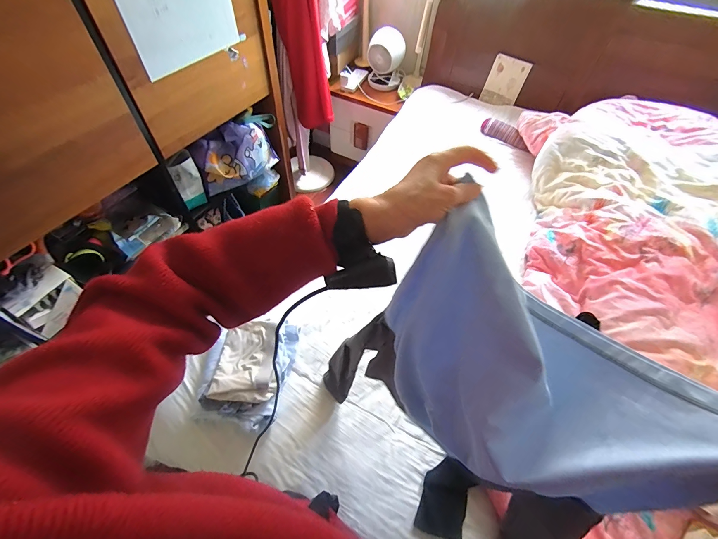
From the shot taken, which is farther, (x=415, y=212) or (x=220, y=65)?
(x=220, y=65)

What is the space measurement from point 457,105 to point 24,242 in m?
1.881

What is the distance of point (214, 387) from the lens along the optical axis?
770mm

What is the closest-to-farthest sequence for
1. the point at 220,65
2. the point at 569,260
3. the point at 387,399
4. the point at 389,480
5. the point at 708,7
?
the point at 389,480 < the point at 387,399 < the point at 569,260 < the point at 220,65 < the point at 708,7

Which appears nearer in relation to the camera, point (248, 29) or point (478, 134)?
point (248, 29)

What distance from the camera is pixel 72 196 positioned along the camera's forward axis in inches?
36.66

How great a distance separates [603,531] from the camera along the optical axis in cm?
62.1

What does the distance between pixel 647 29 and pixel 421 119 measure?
1022 millimetres

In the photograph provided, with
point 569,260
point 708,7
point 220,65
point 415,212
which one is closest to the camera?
point 415,212

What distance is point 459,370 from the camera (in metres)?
0.434

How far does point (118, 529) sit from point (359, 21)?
2.517 m

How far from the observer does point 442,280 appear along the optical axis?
38.6 centimetres

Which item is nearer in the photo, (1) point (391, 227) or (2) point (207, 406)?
(1) point (391, 227)

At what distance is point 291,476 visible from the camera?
732 mm

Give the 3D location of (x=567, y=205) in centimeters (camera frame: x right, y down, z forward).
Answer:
(77.5, -23.7, 117.5)

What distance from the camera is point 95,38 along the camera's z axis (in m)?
0.826

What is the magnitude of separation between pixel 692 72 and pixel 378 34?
61.05 inches

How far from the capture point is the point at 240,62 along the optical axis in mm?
1275

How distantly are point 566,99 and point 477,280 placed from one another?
1.829 meters

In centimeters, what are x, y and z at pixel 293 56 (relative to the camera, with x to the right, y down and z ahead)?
(-32.2, -104.2, 154.7)

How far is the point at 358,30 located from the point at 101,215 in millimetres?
1864

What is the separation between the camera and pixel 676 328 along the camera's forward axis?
2.642ft

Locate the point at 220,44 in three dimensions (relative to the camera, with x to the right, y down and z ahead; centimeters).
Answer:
(-50.7, -82.7, 116.0)
